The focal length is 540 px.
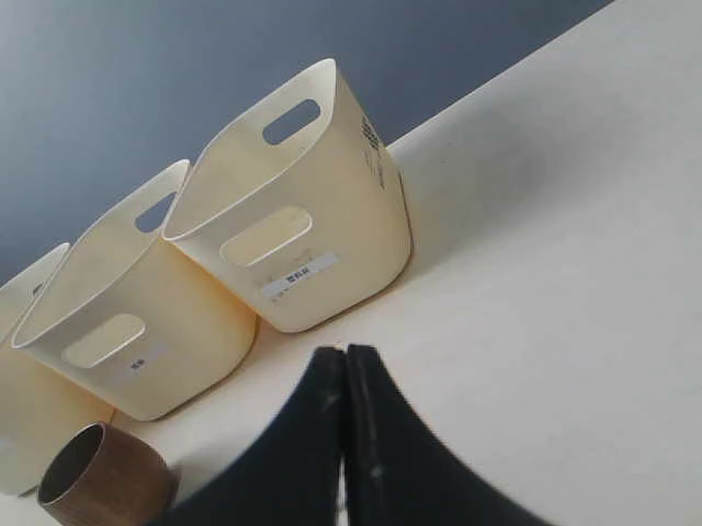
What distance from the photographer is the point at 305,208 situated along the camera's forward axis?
40.3cm

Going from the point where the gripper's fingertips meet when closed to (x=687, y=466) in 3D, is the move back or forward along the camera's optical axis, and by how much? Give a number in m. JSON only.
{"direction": "forward", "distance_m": 0.120}

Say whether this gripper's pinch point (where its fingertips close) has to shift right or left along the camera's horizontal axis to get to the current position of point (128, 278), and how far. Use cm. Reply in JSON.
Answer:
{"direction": "left", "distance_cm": 17.5}

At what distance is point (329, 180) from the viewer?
1.317ft

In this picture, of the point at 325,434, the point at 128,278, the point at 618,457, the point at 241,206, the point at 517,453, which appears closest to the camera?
the point at 325,434

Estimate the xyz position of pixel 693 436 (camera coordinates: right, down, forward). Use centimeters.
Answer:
(15.6, 8.9, 24.7)

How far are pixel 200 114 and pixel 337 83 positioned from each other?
0.546m

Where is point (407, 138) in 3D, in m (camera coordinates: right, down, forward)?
(0.071, -0.126, 0.665)

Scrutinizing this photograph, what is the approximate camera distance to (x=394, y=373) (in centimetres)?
39.0

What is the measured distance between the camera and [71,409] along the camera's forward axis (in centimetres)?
54.8

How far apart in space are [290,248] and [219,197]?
0.553 feet

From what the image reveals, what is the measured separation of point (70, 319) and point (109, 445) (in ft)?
0.350

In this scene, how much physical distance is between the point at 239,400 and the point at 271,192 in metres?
0.199

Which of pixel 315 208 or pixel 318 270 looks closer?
pixel 315 208

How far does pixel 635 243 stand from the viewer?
0.346 metres

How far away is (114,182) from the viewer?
1.040 metres

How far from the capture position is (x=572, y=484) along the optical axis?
26.4cm

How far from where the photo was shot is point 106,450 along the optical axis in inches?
15.54

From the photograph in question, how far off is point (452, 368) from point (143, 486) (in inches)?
9.72

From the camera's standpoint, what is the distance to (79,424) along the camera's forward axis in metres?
0.553

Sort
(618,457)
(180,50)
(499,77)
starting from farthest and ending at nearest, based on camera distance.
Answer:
(180,50) > (499,77) > (618,457)

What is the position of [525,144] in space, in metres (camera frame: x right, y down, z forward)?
(0.163, -0.089, 0.501)

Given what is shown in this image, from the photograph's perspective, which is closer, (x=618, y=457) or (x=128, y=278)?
(x=618, y=457)

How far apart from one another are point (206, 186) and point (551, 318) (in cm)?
36.1

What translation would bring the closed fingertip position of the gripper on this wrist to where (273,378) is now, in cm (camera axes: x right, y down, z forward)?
(-6.5, 8.8, 35.0)

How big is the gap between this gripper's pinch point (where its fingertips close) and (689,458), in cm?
20.5
